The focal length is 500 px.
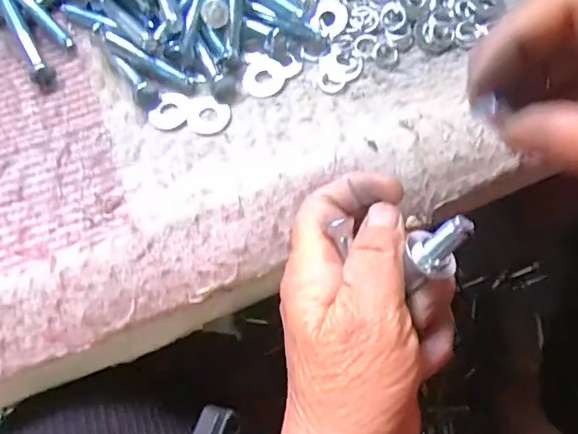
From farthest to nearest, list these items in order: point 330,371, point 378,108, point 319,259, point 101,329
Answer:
point 378,108
point 101,329
point 319,259
point 330,371

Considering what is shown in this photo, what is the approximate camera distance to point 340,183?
21.5cm

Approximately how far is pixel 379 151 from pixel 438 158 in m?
0.03

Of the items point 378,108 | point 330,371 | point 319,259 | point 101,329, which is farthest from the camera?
point 378,108

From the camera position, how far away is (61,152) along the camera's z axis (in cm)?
24.6

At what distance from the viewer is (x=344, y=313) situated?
6.83 inches

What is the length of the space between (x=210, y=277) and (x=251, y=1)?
0.15 m

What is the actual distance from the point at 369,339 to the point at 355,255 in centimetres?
3.3

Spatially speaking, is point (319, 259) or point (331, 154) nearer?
point (319, 259)

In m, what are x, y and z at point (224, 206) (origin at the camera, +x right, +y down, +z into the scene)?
(-0.029, -0.005, 0.229)

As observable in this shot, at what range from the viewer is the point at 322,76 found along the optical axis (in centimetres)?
26.2

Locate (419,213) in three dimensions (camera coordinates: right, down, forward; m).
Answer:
(0.061, -0.002, 0.234)

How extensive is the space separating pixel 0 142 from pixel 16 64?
0.166ft

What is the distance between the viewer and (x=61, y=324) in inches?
8.40

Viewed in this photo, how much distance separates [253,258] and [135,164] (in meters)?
0.08

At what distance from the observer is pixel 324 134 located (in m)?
0.24

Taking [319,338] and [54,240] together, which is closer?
[319,338]

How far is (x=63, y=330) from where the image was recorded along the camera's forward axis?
213mm

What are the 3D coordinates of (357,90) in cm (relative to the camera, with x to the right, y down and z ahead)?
(3.5, -6.5, 25.7)

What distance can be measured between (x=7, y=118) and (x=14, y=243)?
0.07 m

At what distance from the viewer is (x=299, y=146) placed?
0.793 feet

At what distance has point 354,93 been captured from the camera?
0.26m

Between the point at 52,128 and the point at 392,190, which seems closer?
the point at 392,190
